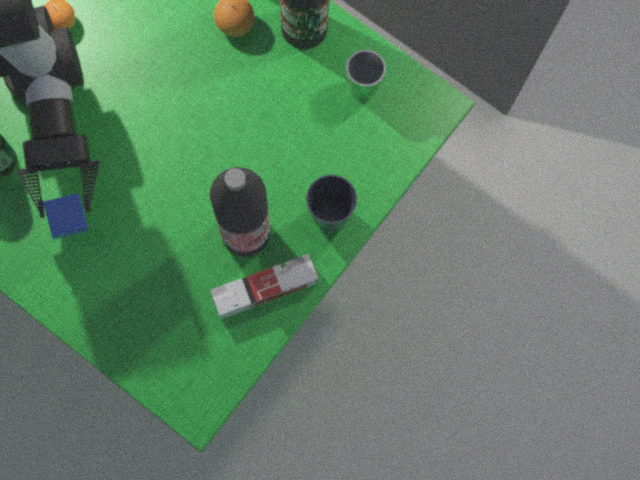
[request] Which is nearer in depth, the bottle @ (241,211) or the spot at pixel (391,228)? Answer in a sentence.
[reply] The closer one is the bottle @ (241,211).
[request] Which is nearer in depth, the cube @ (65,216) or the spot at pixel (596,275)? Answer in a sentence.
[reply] The closer one is the cube @ (65,216).
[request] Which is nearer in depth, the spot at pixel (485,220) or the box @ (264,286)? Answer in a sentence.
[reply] The closer one is the box @ (264,286).
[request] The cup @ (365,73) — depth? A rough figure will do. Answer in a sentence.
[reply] I'd estimate 6 feet.
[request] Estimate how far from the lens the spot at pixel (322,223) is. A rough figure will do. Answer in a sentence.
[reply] The spot at pixel (322,223) sits about 5 feet away.
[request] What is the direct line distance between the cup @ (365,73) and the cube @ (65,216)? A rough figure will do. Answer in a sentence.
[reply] It's about 2 feet.
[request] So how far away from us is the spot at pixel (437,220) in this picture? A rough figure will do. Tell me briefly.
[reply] Approximately 8 feet.
